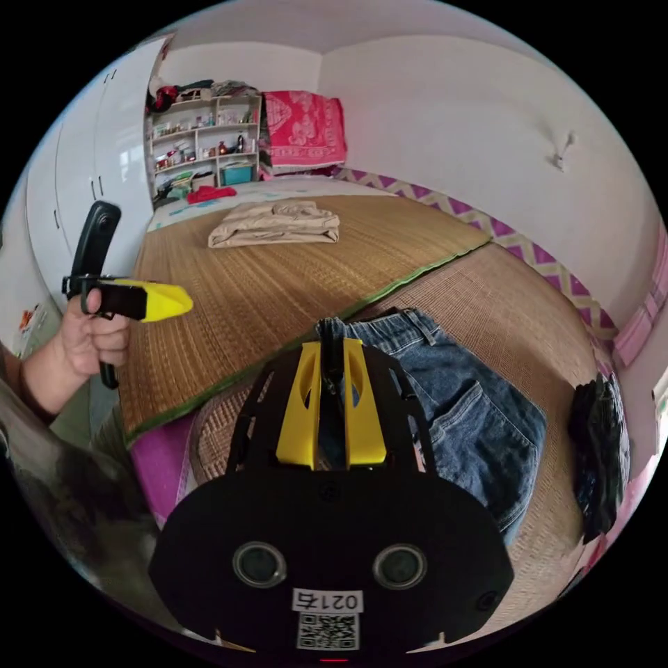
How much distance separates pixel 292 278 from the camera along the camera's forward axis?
1.506ft

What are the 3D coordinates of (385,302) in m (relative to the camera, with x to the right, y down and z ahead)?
(0.113, -0.089, 0.450)

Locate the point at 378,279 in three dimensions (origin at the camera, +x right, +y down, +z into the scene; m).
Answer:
(0.109, -0.163, 0.510)

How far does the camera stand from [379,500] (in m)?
0.043

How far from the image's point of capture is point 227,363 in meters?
0.296

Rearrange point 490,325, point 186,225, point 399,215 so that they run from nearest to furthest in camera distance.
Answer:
point 490,325, point 186,225, point 399,215

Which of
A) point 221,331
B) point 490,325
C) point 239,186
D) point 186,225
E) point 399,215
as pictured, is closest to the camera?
point 221,331

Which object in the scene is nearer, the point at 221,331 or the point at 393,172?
the point at 221,331

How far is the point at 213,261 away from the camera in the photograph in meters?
0.488

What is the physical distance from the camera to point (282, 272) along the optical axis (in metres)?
0.472

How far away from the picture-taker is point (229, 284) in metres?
0.423

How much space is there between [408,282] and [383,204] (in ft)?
3.395

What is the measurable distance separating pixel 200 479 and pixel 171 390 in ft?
0.486

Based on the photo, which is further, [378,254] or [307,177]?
[307,177]

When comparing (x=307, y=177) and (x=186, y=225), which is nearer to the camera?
(x=186, y=225)

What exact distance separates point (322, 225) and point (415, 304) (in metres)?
0.428

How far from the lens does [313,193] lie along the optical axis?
119.8 cm

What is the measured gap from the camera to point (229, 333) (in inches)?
13.16

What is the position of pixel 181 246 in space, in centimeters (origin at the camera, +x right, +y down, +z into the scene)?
(-58.9, -35.2, 55.8)

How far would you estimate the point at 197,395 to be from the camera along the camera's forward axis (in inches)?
9.97

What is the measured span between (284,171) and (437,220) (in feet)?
5.679

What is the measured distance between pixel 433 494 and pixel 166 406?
353 millimetres

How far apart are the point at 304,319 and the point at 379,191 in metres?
1.960
